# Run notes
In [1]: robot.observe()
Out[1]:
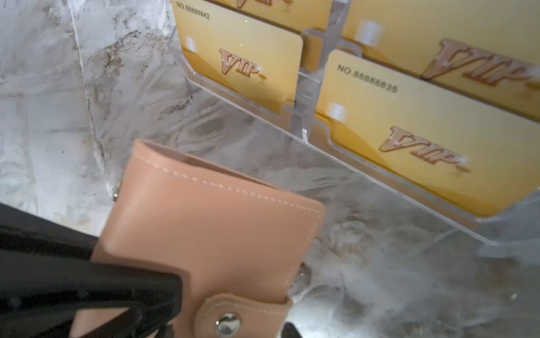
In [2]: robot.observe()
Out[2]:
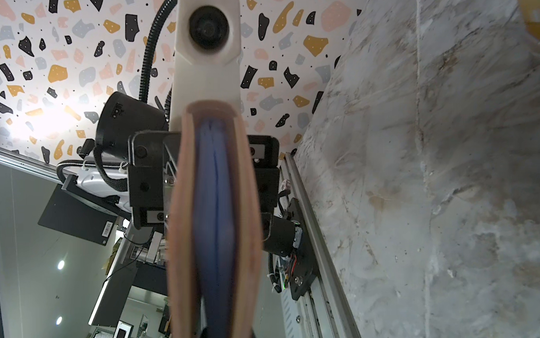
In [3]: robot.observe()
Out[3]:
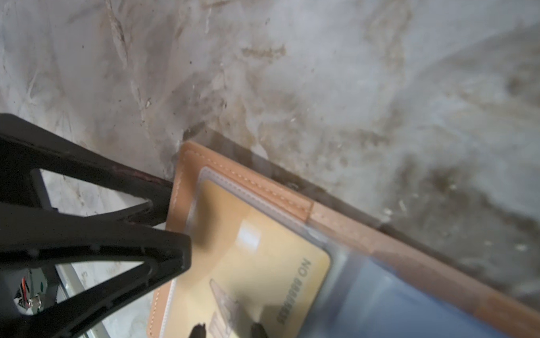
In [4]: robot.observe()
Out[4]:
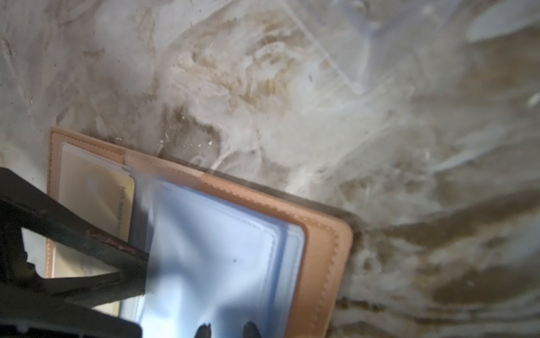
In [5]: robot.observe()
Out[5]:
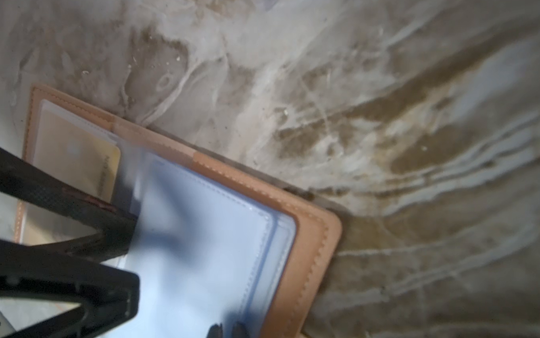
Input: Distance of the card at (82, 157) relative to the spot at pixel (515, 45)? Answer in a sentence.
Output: The distance is about 15.7 cm.
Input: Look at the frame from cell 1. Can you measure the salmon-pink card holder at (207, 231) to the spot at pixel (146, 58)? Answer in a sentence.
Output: They're about 17.8 cm apart.
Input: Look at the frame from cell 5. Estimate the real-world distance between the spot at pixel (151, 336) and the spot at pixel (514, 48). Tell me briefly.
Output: Around 14.9 cm, point to point.
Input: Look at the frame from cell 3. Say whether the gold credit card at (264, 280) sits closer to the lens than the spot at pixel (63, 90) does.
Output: Yes.
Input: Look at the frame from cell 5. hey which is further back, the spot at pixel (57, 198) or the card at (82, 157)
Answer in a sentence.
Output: My answer is the card at (82, 157).
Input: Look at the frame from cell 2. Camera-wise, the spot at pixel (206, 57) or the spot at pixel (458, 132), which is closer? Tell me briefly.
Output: the spot at pixel (206, 57)
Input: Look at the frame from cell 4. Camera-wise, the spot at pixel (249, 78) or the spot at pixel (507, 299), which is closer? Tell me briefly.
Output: Should be the spot at pixel (507, 299).
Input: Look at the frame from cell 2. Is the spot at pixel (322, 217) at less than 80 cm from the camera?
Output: Yes.
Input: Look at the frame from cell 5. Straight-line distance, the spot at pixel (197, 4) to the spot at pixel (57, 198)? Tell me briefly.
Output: 8.7 cm or so.
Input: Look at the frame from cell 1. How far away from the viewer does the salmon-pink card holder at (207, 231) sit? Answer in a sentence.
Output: The salmon-pink card holder at (207, 231) sits about 8.6 cm away.
